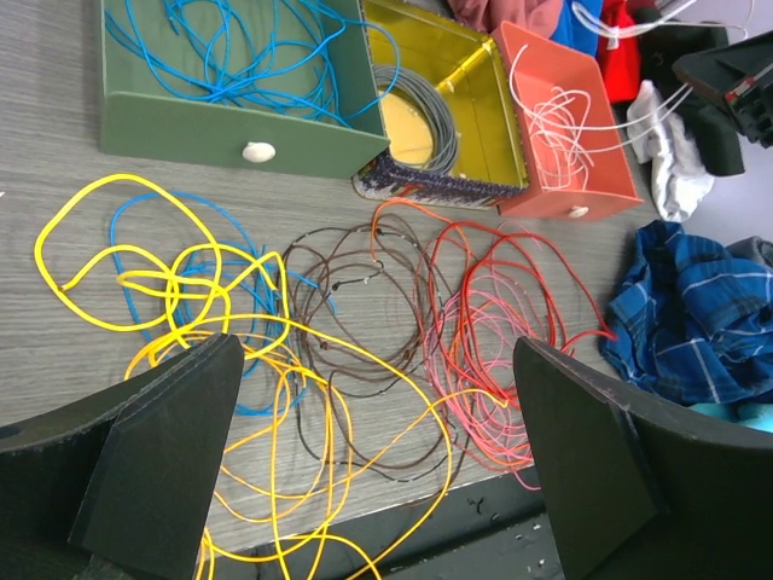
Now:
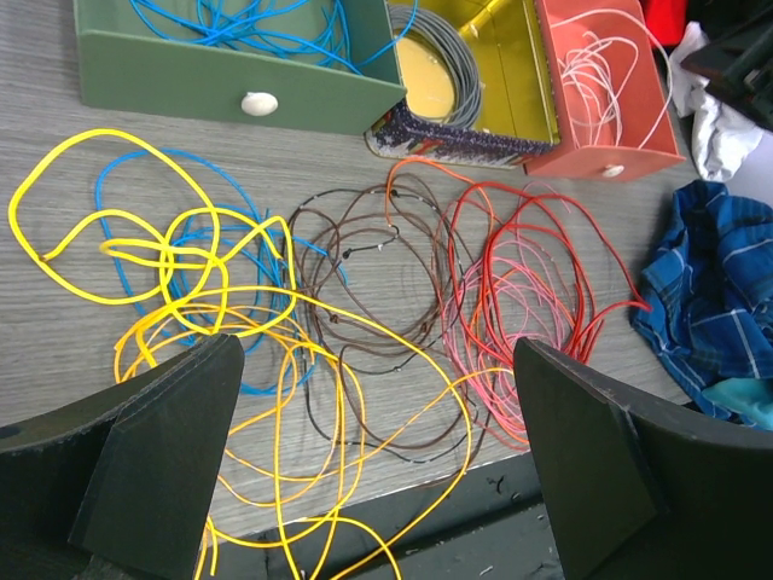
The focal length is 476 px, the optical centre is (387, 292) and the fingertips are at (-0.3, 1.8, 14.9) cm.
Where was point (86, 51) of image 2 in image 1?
[111, 108]
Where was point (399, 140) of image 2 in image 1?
[383, 184]
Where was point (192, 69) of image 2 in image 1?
[202, 123]
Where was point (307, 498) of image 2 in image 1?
[297, 515]
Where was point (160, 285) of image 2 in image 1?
[165, 314]
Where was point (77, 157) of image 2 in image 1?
[94, 198]
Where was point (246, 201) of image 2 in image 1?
[244, 238]
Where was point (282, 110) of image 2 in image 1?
[278, 158]
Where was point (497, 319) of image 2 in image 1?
[474, 347]
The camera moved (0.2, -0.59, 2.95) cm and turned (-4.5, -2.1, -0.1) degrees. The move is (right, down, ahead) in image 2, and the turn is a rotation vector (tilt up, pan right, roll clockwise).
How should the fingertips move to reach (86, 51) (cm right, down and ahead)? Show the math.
Match in image 1: (111, 108)
Lens distortion: small
Without the rotation = (111, 108) rotated by (4.5, 2.1, 0.1) degrees = (125, 67)
Shift in x = 125 - 86 = 39 px
Pixels from centre = 125 - 387 = -262 px
Depth = (focal length × move right - pixels from centre × move ahead) / shift = (476 × 0.2 - (-262) × 2.95) / 39 = (95.2 - (-772.9)) / 39 = 868.1 / 39 = 22.3 cm
Right of the camera ≈ -14.3 cm
Down from the camera ≈ -11.5 cm
Offset = (right, down, depth) - fingertips = (-14.3, -11.5, 22.3) - (-0.3, 1.8, 14.9) = (-14.0, -13.3, 7.4) cm
Between the fingers? no
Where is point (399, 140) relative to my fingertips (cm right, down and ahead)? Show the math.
Match in image 1: (383, 184)
Lens distortion: small
Without the rotation = (383, 184) rotated by (4.5, 2.1, 0.1) degrees = (401, 144)
Shift in y = 144 - 140 = 4 px, too small to triangulate
Depth ≈ 34.6 cm
Right of the camera = (x - centre x) × depth / focal length = (399 - 387) × 34.6 / 476 = 0.9 cm
Down from the camera = (y - centre y) × depth / focal length = (140 - 292) × 34.6 / 476 = -11.0 cm
Offset = (right, down, depth) - fingertips = (0.9, -11.0, 34.6) - (-0.3, 1.8, 14.9) = (1.2, -12.8, 19.7) cm
Between the fingers? no
